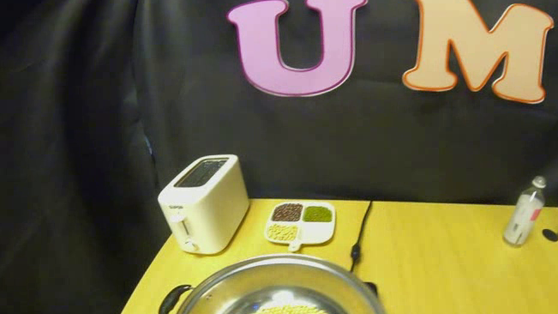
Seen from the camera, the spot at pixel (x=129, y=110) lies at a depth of 72 centimeters.
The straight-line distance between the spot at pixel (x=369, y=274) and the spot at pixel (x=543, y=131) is 57 centimeters.
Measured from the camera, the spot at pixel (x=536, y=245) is 39 centimeters away.
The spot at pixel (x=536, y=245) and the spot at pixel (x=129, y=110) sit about 114 centimeters from each other.
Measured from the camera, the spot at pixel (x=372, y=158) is 62 centimeters away.
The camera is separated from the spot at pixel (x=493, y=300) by 30 centimeters.
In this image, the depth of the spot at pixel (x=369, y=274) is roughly 44 centimeters.
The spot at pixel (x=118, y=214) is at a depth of 68 centimeters.
